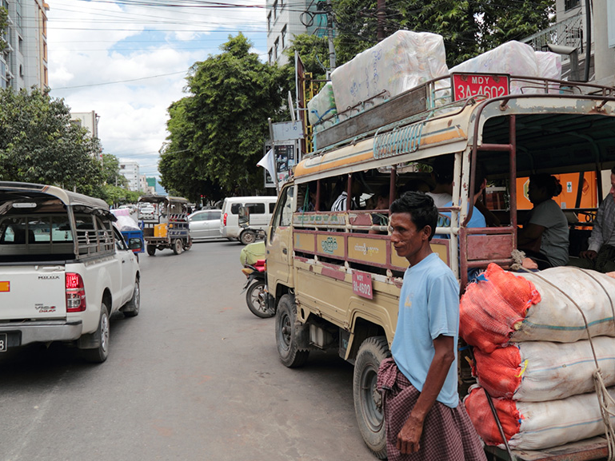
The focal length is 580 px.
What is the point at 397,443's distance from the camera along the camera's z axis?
240cm

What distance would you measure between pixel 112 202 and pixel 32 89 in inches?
2334

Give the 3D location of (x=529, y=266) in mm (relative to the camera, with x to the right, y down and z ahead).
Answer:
(1297, 211, 3344)

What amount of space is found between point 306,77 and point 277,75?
878 centimetres

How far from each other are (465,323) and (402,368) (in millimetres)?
593

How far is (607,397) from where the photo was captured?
2.76 metres

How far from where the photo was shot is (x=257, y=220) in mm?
24571

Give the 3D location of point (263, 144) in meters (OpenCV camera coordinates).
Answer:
(-2.08, -4.15, 28.17)

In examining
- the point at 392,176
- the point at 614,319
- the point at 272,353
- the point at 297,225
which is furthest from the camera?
the point at 272,353

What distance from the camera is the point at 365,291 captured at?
4027mm

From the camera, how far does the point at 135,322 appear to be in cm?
920

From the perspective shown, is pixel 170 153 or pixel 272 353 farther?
pixel 170 153

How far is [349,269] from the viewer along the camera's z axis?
4.41m

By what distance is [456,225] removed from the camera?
3156 mm

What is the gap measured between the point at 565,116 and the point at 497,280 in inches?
54.7

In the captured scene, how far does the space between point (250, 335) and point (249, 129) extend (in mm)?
21105

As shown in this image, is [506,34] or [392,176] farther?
[506,34]

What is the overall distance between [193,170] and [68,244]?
28340 millimetres

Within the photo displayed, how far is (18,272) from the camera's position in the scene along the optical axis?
5.59 m

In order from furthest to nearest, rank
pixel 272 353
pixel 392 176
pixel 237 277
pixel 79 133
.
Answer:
1. pixel 79 133
2. pixel 237 277
3. pixel 272 353
4. pixel 392 176

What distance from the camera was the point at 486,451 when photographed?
10.1 ft

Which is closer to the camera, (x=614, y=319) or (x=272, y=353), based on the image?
(x=614, y=319)

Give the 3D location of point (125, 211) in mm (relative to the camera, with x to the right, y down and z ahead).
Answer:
(-8232, -889, 27334)
